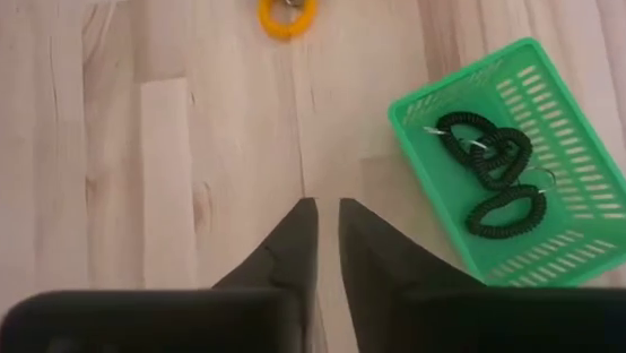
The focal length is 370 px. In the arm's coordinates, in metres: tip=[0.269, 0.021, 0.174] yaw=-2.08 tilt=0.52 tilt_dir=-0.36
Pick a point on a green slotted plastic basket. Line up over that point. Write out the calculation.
Green slotted plastic basket: pixel (594, 232)
Where the gripper would land: (325, 210)
Gap right in the image: about 0.190 m
Gap up in the image: about -0.014 m
Image right, in the arm's axes = (cos(yaw), sin(yaw)) = (cos(-2.08), sin(-2.08)) = (-0.487, -0.873)
Image up, in the arm's axes = (-sin(yaw), cos(yaw)) = (0.873, -0.487)
Move = gap right * image right + gap up * image up = 0.190 * (-0.487, -0.873) + (-0.014) * (0.873, -0.487) = (-0.105, -0.159) m
New position = tip + move = (0.269, 0.021) + (-0.105, -0.159) = (0.164, -0.138) m
Length of the move = sqrt((-0.105)^2 + (-0.159)^2) = 0.191 m
Lined up already (within 0.02 m)? 0.191 >= 0.02, so no
